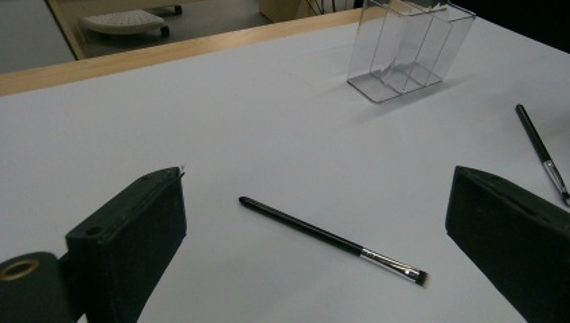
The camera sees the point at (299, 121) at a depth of 12 in.
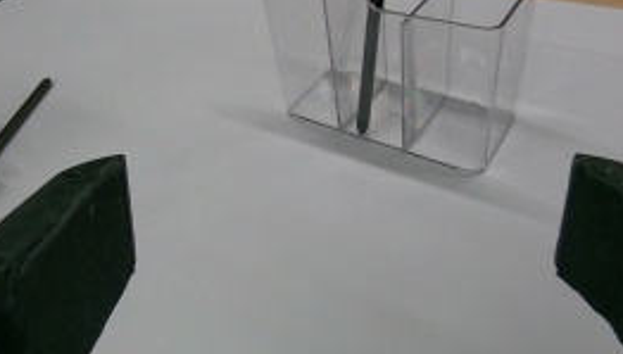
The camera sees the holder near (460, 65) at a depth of 9 in.
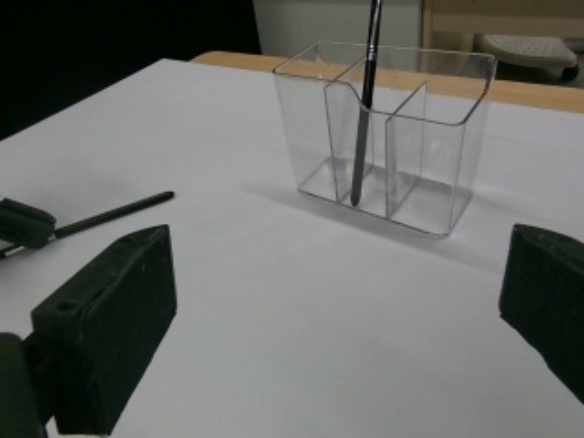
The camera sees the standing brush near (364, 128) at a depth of 10 in.
